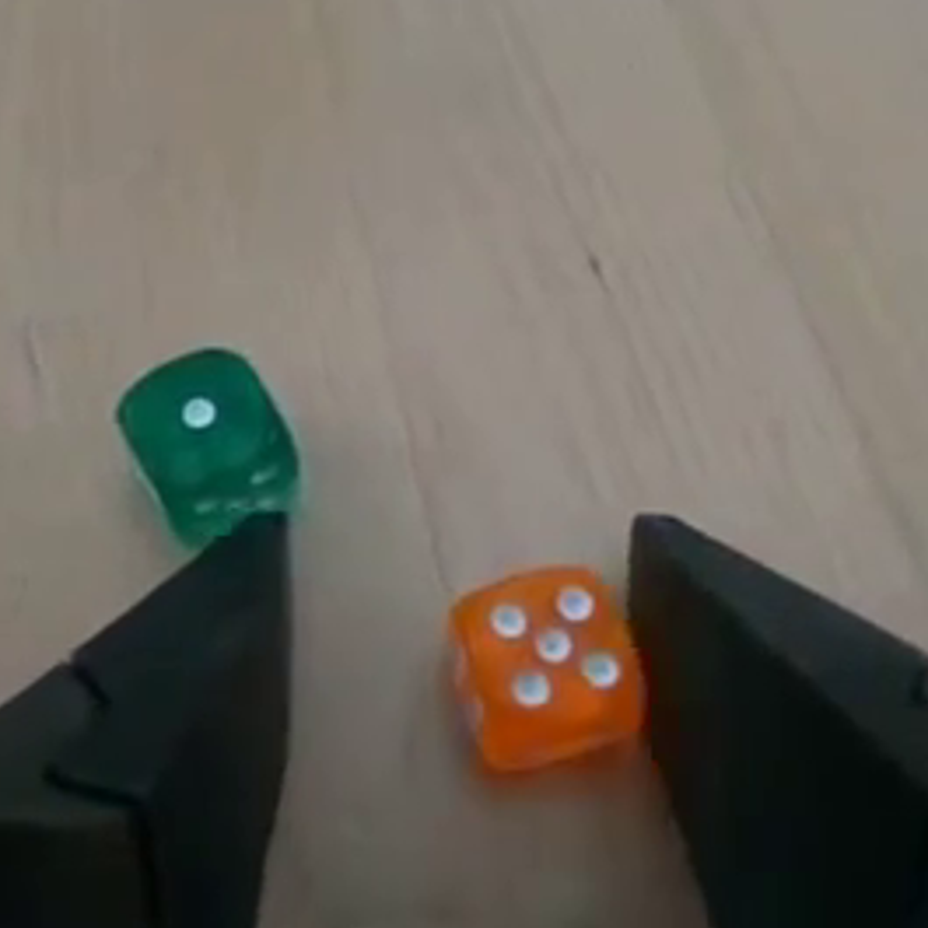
Prompt: For a narrow frame that holds only half the photo, left or right, which half should go in so the green die @ (204, 428) is excluded?
Response: Right

Prompt: Which way should the green die @ (204, 428) be pushed to move it toward the middle of the photo, right or left?
Response: Right

Prompt: Scanning the photo bottom row first and moving up, which gets encountered earlier, the small orange die @ (537, 628) or the green die @ (204, 428)?
Response: The small orange die

